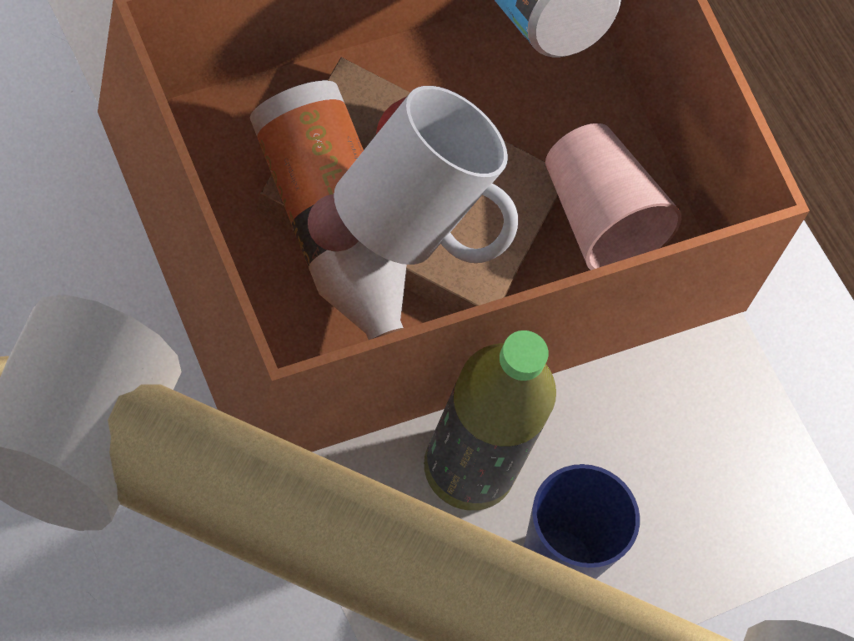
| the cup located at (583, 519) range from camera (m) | 2.1 |
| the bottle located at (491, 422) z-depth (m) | 2.0 |
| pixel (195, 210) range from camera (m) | 2.0 |
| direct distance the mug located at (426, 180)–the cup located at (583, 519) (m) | 0.3 |
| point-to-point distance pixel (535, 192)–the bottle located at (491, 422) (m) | 0.3 |
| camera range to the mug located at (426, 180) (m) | 2.0 |
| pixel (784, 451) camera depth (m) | 2.2 |
